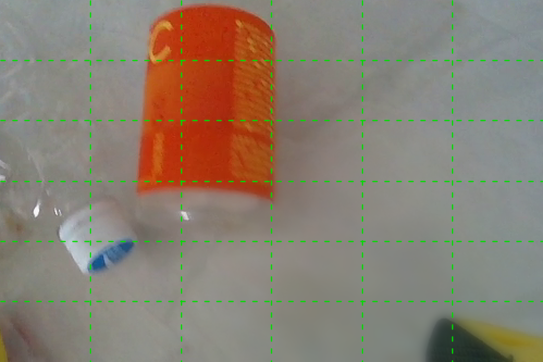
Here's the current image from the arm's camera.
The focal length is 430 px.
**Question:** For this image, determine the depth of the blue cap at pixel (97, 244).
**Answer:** ~189 mm

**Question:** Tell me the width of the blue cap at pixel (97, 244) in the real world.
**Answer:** ~30 mm

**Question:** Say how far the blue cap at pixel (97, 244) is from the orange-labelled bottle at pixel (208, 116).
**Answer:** ~77 mm

